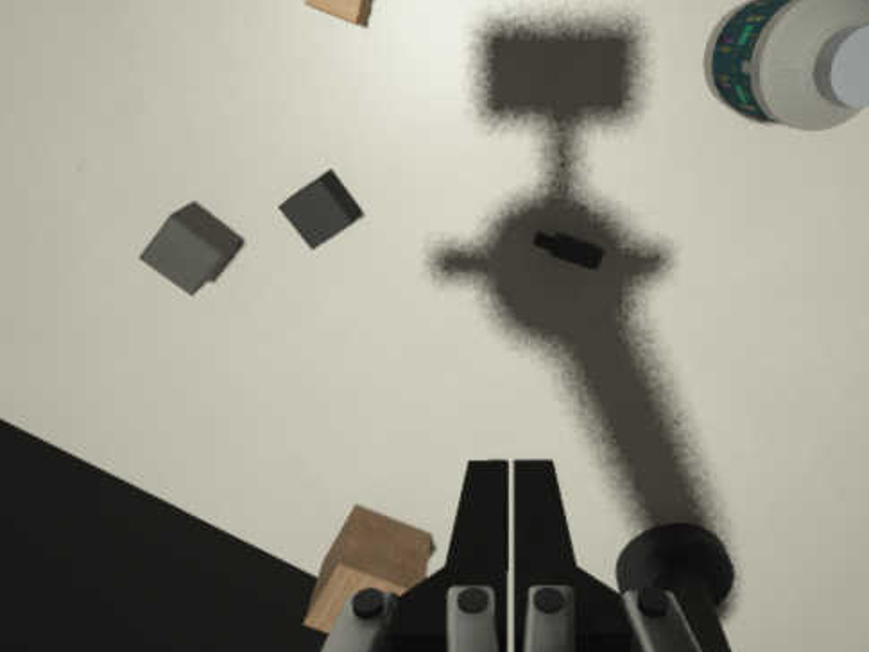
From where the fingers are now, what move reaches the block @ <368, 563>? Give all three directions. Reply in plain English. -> The arm brings its fingertips to the block @ <368, 563> by translating the gripper 97 mm left, 229 mm down and 234 mm forward.
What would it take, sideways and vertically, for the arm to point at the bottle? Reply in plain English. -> For a straight-on approach to the bottle, shift the end effector 122 mm right and 83 mm up.
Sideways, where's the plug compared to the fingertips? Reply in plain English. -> The arm's lateral step to align the jaws with the plug is 36 mm right.
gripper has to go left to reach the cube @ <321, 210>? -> yes
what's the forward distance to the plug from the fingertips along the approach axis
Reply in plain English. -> Along the tool axis, the plug sits beyond the tool tip by 270 mm.
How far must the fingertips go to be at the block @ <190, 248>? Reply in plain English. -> The straight-line distance between the gripper tips and the block @ <190, 248> is 298 mm.
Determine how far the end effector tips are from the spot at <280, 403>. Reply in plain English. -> The distance from the fingertips to the spot at <280, 403> is 346 mm.
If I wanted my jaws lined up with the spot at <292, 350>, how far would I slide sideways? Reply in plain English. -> Measured sideways from the fingers, the position of the spot at <292, 350> is 143 mm left.
